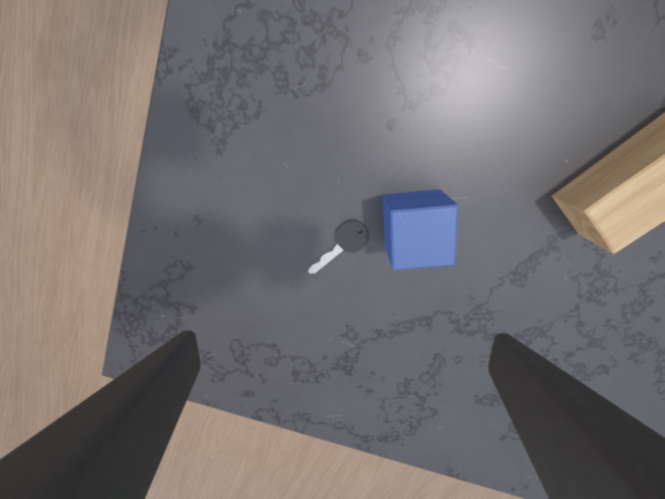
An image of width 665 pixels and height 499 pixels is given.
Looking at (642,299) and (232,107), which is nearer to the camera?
(232,107)

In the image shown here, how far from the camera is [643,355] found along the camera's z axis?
302 mm

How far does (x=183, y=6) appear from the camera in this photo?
0.205 m

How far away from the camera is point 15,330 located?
119.4 centimetres

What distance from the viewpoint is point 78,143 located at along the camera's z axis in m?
0.944

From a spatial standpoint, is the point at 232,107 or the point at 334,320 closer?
the point at 232,107

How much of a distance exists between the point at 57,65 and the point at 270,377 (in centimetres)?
101.8

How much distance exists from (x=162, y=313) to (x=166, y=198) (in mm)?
101

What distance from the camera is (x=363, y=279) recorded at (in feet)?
0.903

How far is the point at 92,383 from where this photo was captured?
1.285 m

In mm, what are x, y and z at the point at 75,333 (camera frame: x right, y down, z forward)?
(-885, 288, 1196)

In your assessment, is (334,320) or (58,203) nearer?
(334,320)

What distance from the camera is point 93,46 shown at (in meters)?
0.852

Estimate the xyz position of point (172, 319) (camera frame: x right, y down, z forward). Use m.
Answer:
(-0.135, 0.059, 0.292)

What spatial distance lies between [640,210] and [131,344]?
38.9 cm

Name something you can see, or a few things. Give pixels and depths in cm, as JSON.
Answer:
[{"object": "cube", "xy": [420, 229], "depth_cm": 21.5}, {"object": "key", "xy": [344, 242], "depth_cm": 25.9}, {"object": "block", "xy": [620, 191], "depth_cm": 20.7}]

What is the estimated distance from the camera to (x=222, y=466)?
146.0 centimetres

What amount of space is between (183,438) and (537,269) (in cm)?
154.8
